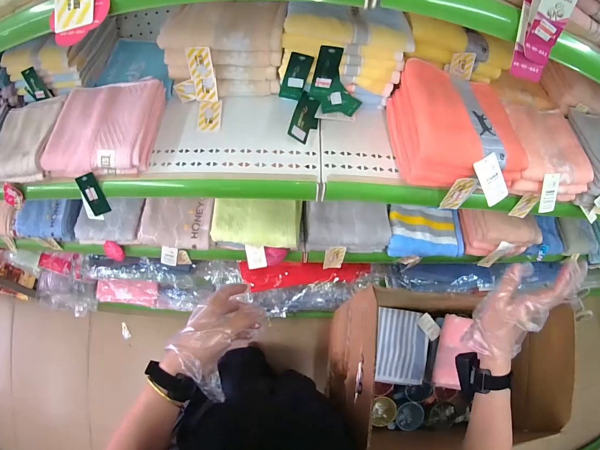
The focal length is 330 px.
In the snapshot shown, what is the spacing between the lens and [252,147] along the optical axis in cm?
49.3

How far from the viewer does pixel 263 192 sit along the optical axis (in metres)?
0.48

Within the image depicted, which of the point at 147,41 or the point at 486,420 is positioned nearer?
the point at 486,420

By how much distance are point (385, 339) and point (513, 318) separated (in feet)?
1.77

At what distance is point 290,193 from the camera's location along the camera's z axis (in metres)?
0.48

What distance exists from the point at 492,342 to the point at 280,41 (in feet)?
1.62

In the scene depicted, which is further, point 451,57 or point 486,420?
point 451,57

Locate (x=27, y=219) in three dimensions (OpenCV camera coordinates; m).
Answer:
(-0.719, -0.018, 0.643)

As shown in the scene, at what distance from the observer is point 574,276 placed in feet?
0.94

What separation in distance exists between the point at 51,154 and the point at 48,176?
5.7 centimetres

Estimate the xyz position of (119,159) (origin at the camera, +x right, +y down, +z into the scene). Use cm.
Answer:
(-26.2, -9.4, 41.7)

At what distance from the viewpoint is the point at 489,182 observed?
396 millimetres

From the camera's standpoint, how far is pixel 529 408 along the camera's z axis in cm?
55.6

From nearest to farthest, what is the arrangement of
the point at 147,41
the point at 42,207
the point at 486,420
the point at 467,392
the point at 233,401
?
the point at 486,420, the point at 467,392, the point at 233,401, the point at 147,41, the point at 42,207

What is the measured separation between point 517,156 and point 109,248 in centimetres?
85.4

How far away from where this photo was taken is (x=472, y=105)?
42.6 centimetres

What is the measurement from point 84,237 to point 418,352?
0.89 m

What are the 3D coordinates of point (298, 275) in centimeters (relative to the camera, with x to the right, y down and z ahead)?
(-0.5, 14.4, 92.8)

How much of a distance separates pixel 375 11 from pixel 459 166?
27.6 cm

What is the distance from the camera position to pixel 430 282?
3.175 feet

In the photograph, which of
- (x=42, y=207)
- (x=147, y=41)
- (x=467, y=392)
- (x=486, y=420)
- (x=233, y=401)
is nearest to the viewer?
(x=486, y=420)

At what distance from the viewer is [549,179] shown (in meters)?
0.42
